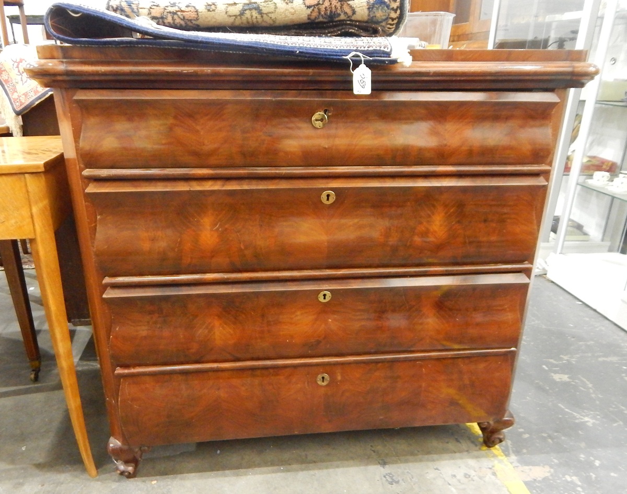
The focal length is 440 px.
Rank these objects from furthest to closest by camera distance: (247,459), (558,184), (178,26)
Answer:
1. (558,184)
2. (247,459)
3. (178,26)

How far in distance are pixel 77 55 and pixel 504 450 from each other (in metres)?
1.34

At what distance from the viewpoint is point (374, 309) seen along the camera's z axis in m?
1.00

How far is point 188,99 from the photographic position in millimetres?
801

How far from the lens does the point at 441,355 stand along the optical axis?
1063mm

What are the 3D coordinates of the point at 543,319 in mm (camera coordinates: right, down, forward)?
(950, 298, 1841)

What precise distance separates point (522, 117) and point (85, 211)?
2.89 feet

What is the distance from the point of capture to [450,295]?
1008mm

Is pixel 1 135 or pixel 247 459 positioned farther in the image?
pixel 1 135

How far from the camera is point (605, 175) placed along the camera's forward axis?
212 centimetres

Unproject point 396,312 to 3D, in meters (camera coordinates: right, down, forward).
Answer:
(0.19, 0.15, 1.01)

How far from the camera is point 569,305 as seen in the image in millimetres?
1959

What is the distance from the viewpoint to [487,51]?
2.83 ft

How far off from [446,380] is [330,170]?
60 centimetres

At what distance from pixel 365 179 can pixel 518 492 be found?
834 millimetres

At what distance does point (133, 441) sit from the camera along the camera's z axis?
3.40 feet

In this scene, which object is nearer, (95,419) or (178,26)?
(178,26)

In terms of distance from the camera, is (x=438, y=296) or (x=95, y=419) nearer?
(x=438, y=296)

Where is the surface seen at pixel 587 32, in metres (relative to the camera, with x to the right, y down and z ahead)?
(1.19, -0.94, 1.94)

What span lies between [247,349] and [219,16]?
0.68 metres

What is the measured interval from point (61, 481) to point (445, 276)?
1.04m

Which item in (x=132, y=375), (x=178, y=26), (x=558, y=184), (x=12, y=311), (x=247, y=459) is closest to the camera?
(x=178, y=26)

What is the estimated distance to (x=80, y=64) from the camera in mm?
754
